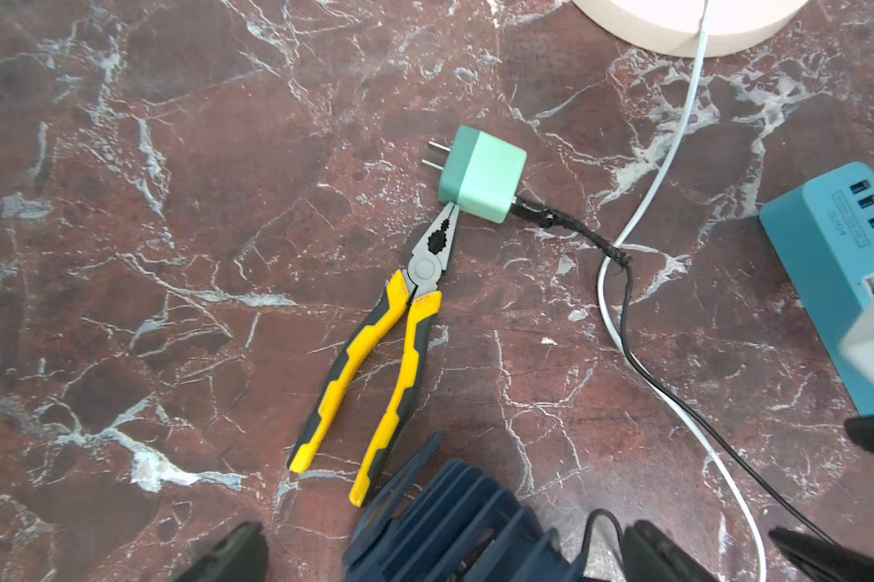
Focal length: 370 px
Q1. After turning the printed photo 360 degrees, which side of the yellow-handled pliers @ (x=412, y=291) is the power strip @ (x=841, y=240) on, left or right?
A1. right

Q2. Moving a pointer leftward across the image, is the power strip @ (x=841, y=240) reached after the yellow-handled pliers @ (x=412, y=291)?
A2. no

